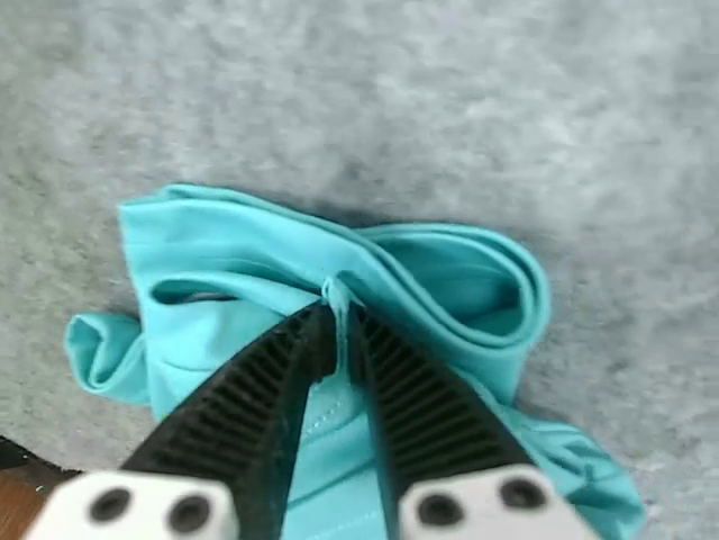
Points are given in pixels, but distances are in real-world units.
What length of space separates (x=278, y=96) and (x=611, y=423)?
0.139 metres

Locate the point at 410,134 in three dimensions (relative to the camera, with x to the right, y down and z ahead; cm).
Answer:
(1.2, -2.8, 11.1)

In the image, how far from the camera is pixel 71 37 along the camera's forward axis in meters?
0.110

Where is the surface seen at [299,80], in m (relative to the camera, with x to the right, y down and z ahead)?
(-0.011, -0.038, 0.108)

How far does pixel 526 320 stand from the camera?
123 mm

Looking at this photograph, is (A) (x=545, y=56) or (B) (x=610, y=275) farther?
(B) (x=610, y=275)

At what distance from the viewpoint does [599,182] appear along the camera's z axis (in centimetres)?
11.1

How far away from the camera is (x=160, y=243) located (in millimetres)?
129

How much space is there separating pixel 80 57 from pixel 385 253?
8.1 centimetres

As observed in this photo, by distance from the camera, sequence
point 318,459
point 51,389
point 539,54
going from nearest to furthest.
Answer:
point 539,54
point 318,459
point 51,389

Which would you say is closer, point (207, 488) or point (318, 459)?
point (207, 488)

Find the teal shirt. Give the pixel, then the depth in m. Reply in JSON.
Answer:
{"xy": [449, 271], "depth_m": 0.128}

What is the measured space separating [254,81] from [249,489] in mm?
80

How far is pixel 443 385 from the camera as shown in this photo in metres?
0.102

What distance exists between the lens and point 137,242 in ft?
0.420

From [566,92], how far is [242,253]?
0.275 ft

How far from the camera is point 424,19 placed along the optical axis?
0.097 m

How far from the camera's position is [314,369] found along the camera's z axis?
12.2cm
